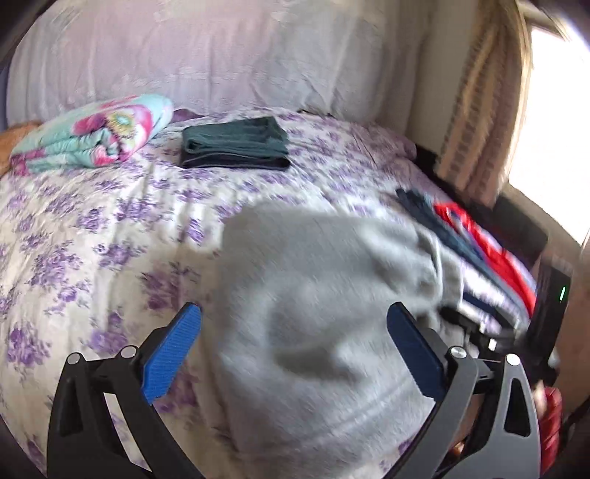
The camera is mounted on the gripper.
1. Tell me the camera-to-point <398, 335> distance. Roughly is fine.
roughly 4 inches
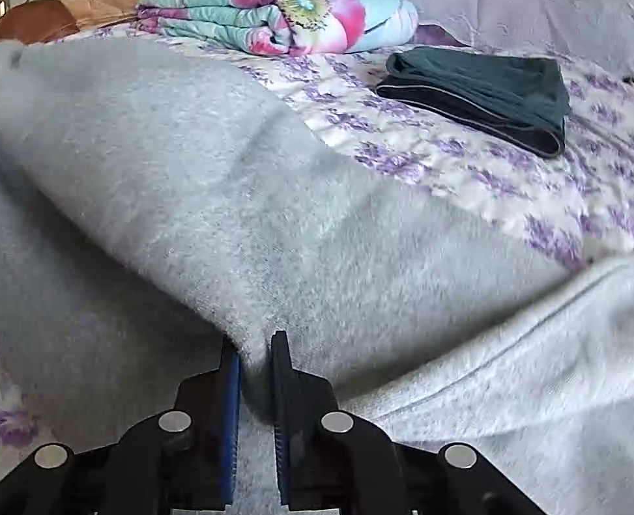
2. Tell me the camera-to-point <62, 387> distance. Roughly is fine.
roughly 5 inches
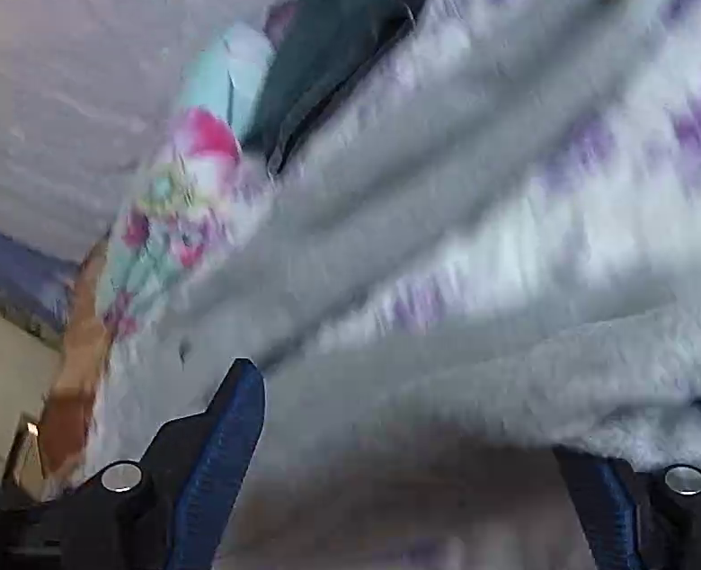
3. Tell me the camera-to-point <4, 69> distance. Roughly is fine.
roughly 38 inches
